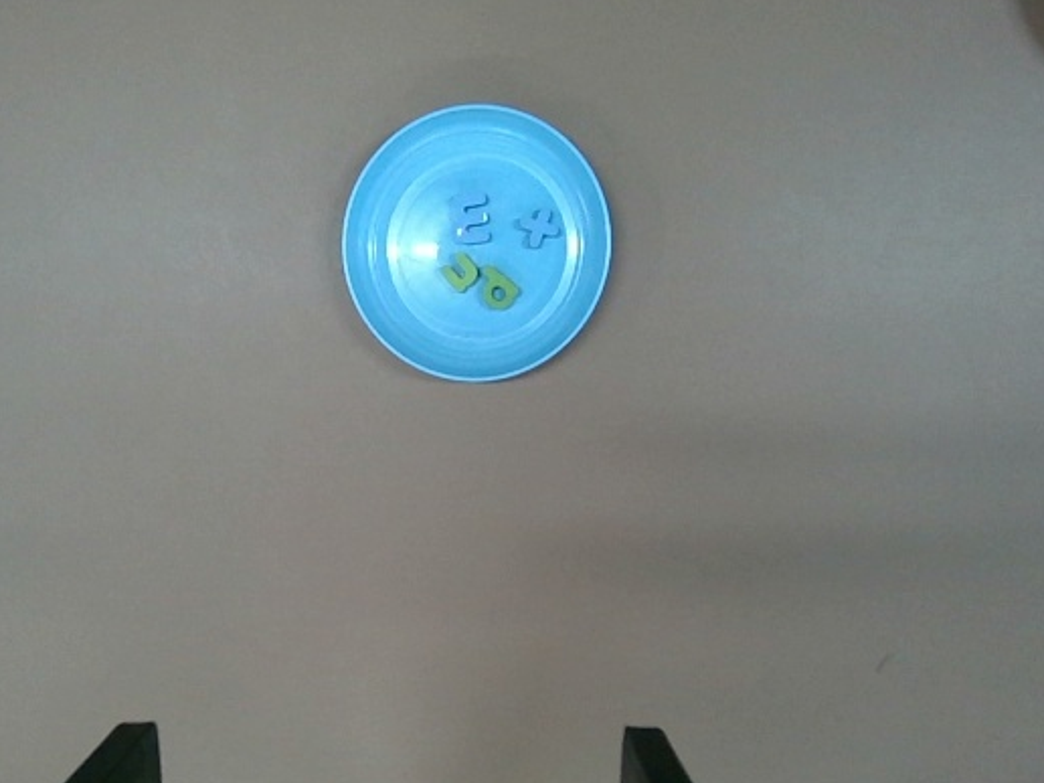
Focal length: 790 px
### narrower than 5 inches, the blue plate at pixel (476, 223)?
No.

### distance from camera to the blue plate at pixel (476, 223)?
The photo places the blue plate at pixel (476, 223) at a depth of 23.4 inches.

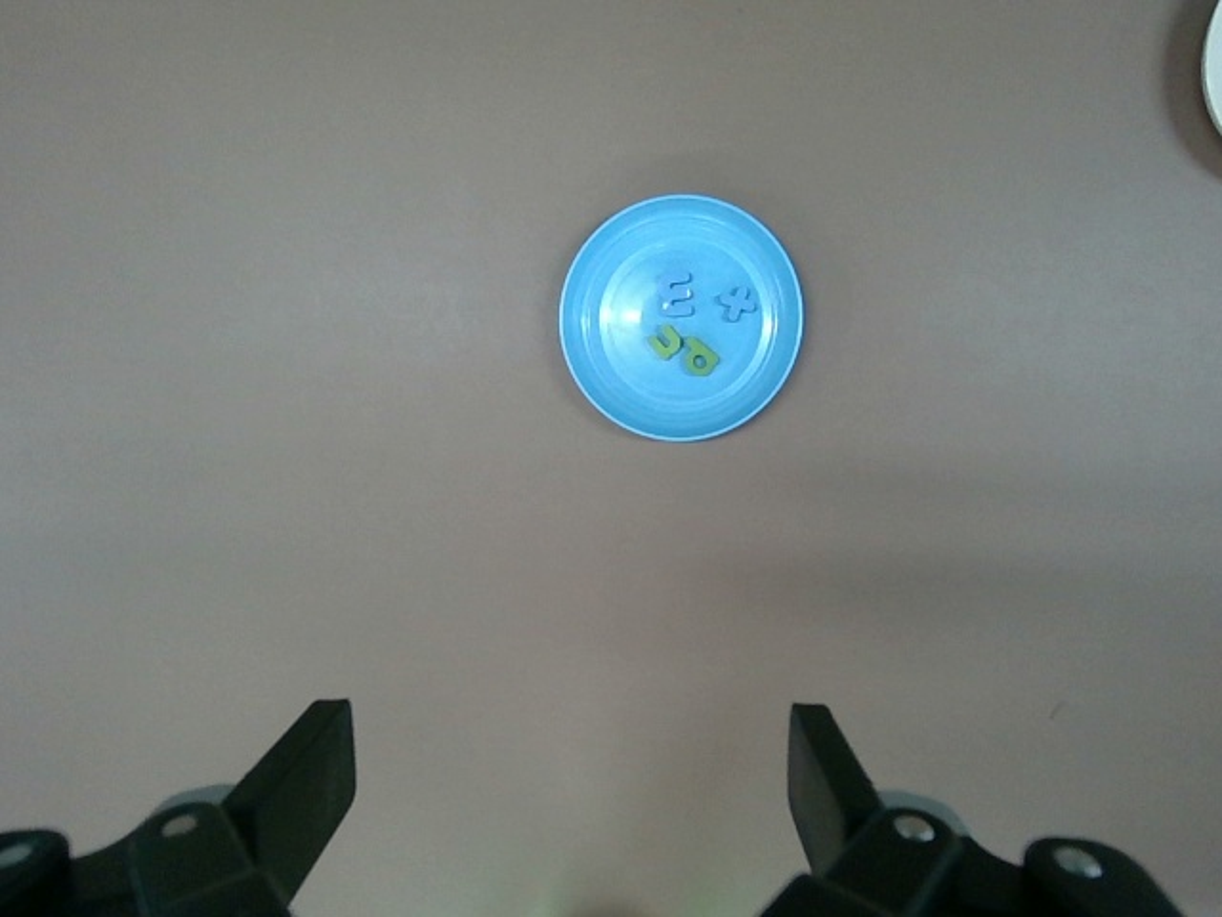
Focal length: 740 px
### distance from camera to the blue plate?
The photo places the blue plate at a depth of 24.5 inches.

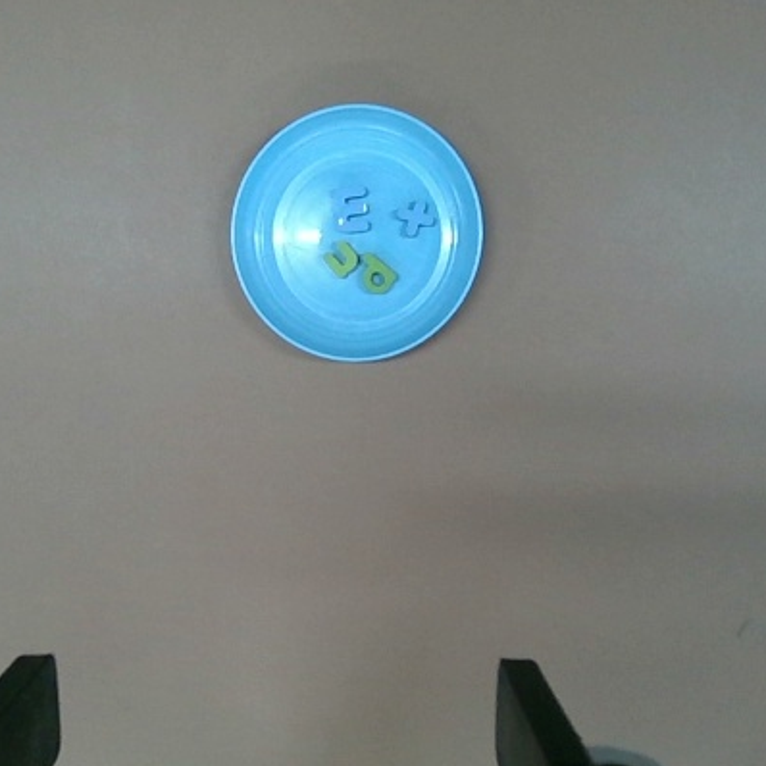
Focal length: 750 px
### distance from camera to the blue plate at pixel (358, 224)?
The photo places the blue plate at pixel (358, 224) at a depth of 23.9 inches.

